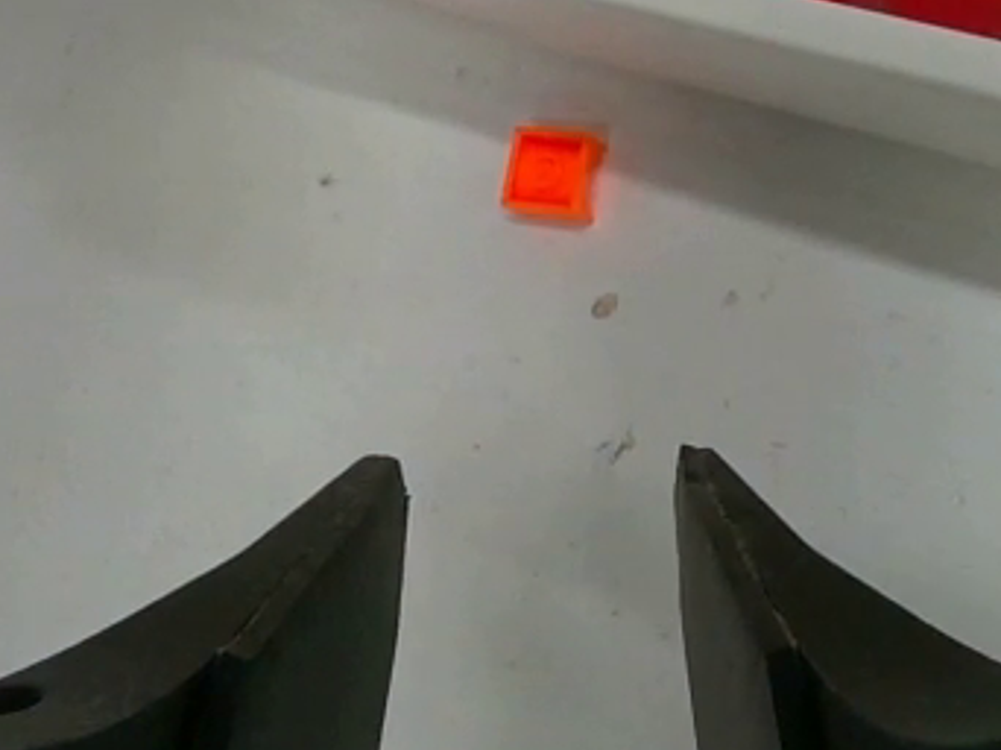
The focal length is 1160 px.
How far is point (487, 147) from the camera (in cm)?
23.1
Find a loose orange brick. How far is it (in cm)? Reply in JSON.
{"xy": [554, 174], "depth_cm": 21.8}
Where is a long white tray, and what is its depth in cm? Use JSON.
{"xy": [926, 80], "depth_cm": 14.1}
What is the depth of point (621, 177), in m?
0.219
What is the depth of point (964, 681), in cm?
7.5
